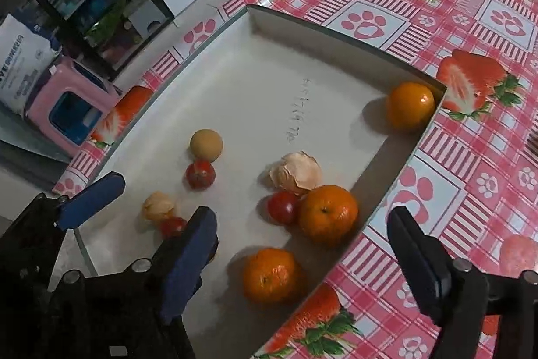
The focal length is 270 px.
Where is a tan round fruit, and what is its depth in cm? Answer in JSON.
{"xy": [206, 142], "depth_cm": 19.9}
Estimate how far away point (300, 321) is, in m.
0.153
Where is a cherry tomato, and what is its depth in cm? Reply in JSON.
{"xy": [199, 174], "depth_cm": 19.6}
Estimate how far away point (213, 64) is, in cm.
26.1
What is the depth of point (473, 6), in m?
0.238
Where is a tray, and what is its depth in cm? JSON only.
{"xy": [279, 83], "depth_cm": 23.7}
